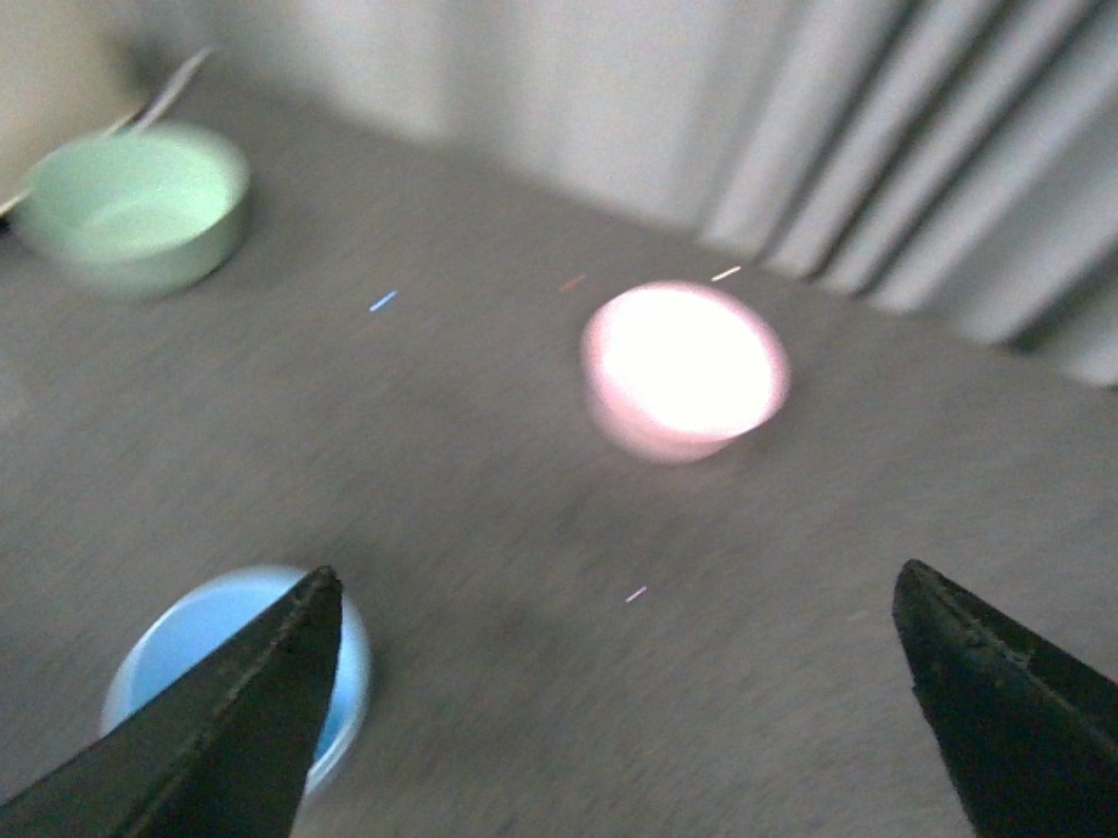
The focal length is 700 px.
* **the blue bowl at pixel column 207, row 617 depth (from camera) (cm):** 25.4
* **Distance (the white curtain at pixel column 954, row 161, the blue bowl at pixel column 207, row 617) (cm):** 50.9
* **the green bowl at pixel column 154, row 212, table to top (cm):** 4.1
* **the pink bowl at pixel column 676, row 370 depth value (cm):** 47.5
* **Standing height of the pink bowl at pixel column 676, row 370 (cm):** 4.8
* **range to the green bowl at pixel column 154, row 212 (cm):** 47.5
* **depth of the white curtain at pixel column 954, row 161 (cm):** 46.1
